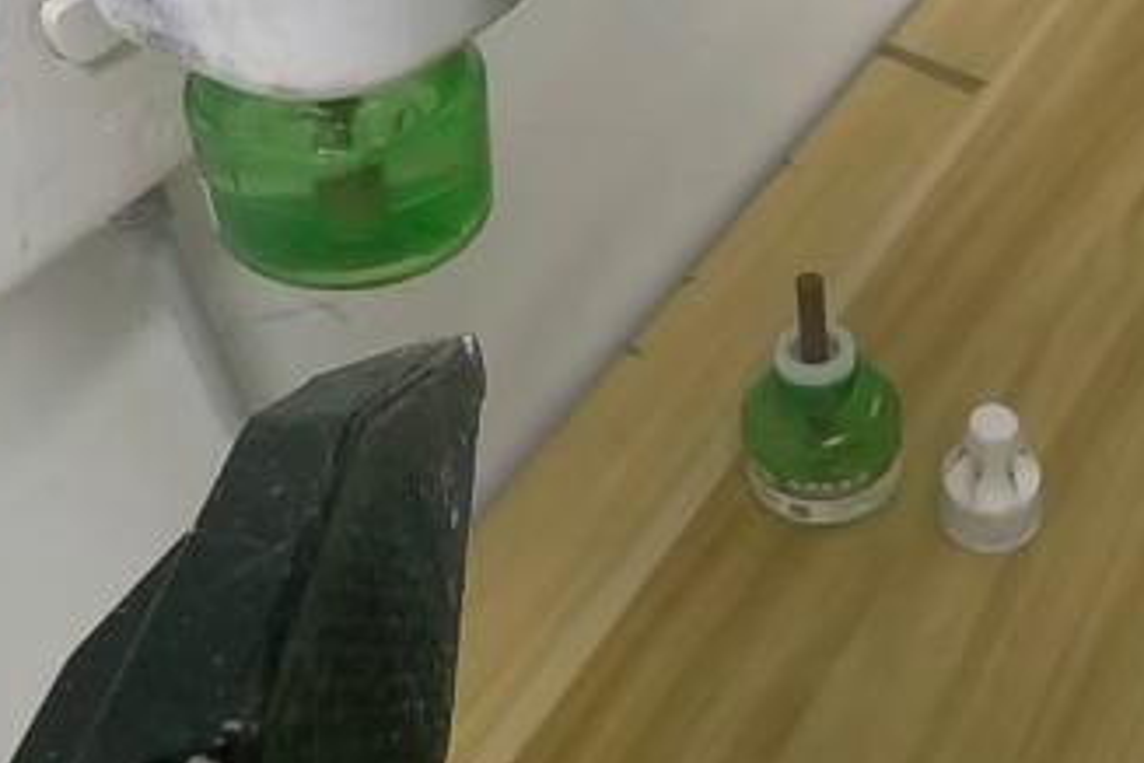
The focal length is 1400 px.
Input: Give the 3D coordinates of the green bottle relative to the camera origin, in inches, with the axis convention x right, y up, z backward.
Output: (0.9, -1.6, -14.8)
